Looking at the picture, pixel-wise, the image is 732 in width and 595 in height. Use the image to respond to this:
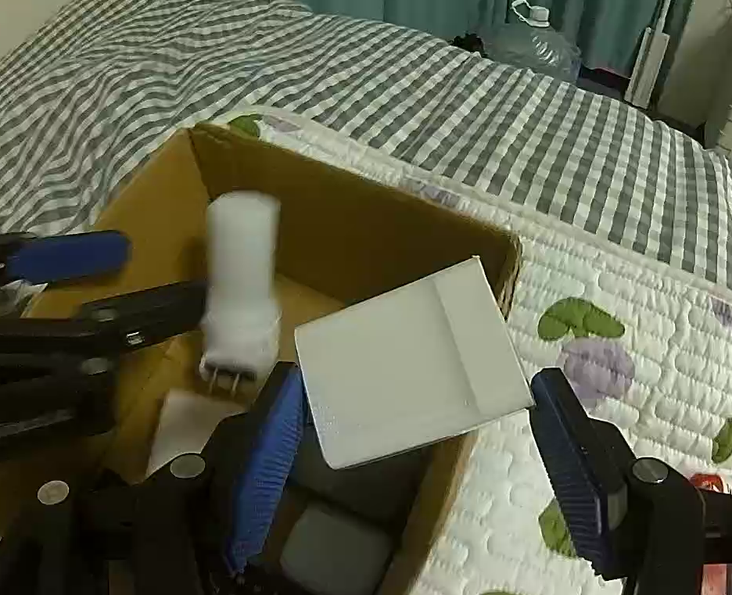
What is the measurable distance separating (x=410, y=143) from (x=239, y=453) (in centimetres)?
31.0

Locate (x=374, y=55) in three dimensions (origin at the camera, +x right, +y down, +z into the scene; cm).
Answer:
(0.5, -23.7, 43.2)

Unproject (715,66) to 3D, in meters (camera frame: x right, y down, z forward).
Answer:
(1.352, -0.883, 1.355)

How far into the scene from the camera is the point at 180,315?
0.158m

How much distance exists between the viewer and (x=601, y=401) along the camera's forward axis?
249mm

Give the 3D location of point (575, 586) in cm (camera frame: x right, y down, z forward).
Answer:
(10.1, 15.3, 19.9)

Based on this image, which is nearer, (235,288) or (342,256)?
(235,288)

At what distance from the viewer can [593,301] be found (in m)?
0.262

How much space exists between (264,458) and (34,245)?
0.146m

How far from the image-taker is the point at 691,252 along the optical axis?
0.266m

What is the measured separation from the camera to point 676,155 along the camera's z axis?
34.1cm

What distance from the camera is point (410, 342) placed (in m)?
0.108

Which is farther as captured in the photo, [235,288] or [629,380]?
[629,380]

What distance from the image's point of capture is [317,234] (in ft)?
0.815

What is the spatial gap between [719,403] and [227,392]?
27.8cm

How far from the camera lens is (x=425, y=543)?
0.454ft

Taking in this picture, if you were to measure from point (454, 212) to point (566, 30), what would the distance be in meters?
2.038

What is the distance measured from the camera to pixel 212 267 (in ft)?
0.695

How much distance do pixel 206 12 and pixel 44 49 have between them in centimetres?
27.5

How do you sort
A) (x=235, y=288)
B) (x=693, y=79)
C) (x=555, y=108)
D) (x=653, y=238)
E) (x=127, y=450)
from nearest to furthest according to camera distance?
(x=235, y=288) → (x=127, y=450) → (x=653, y=238) → (x=555, y=108) → (x=693, y=79)

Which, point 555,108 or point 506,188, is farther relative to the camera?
point 555,108

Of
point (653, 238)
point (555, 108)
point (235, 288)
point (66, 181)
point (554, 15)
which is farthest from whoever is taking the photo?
point (554, 15)

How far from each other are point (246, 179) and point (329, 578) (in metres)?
0.201
